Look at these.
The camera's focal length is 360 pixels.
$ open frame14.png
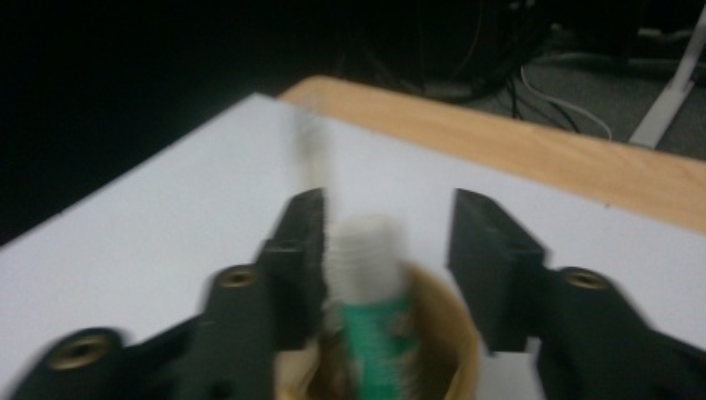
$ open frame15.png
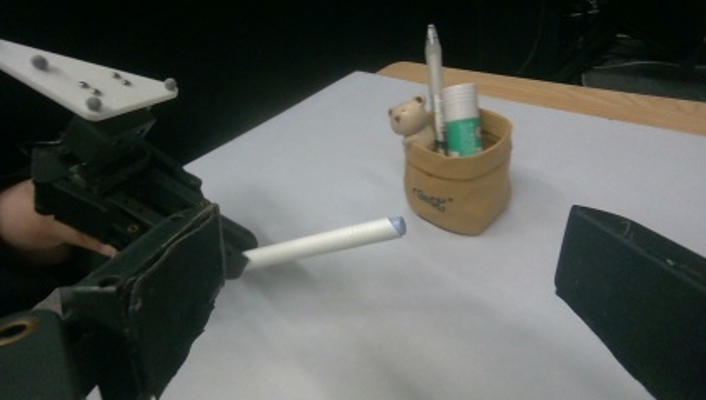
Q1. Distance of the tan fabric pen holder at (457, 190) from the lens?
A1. Approx. 10.2 in

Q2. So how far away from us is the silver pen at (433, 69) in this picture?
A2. Approx. 11.1 in

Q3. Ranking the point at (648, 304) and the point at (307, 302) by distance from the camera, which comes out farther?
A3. The point at (307, 302)

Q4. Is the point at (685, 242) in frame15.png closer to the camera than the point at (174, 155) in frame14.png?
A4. Yes

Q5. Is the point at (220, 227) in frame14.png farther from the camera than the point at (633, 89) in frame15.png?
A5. No

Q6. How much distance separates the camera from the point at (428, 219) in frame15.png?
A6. Approx. 11.8 in

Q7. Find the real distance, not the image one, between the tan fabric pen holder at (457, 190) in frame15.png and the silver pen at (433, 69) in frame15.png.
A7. Approx. 3.9 in

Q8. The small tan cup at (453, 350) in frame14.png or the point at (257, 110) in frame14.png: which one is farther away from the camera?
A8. The point at (257, 110) in frame14.png

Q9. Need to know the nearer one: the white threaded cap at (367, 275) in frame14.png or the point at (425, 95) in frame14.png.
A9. The white threaded cap at (367, 275) in frame14.png

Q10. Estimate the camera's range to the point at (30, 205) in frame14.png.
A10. Approx. 23.9 in

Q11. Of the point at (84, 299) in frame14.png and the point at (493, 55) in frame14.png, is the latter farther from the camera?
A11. Yes

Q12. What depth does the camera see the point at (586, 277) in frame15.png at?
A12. Approx. 3.1 in

